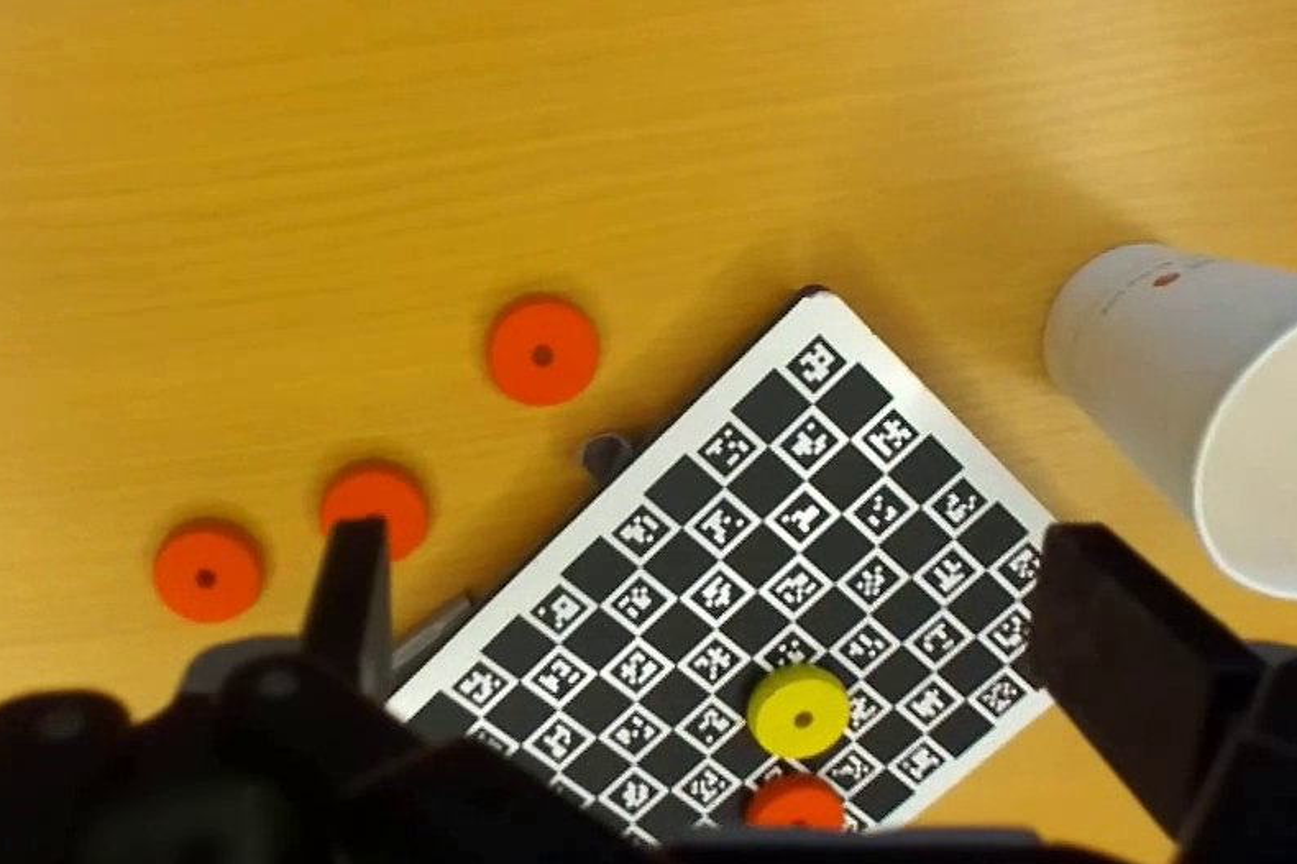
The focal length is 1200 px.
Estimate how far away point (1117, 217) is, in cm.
40.0
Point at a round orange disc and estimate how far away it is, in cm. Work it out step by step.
Position in the image: (371, 491)
Edges: (330, 486), (428, 526)
Size in the image = sqrt((428 - 330)^2 + (526 - 486)^2) = 106 px
True size ≈ 3.6 cm
Depth = focal length * true size / size in the image = 1200 * 3.6 / 106 = 40.8 cm
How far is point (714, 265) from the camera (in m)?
0.396
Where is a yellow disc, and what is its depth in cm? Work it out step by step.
Position in the image: (802, 700)
Edges: (747, 712), (847, 712)
Size in the image = 847 - 747 = 100 px
True size ≈ 3.7 cm
Depth = focal length * true size / size in the image = 1200 * 3.7 / 100 = 44.4 cm
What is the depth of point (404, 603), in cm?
43.3
